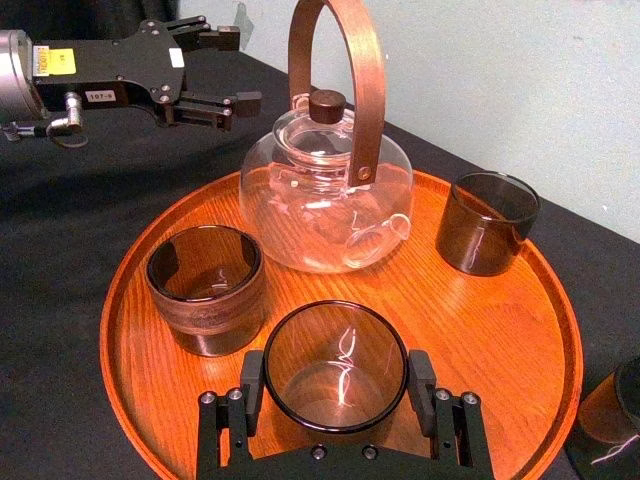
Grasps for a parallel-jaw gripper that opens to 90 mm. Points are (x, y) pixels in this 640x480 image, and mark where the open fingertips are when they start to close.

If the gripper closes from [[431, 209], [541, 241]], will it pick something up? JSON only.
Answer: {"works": true}

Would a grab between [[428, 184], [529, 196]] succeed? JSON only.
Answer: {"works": false, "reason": "slips"}

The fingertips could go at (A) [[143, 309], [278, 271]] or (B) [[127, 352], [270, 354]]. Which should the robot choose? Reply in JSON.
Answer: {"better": "A", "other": "slips"}

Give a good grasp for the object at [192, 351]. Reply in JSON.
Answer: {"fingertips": [[142, 311], [279, 273]]}

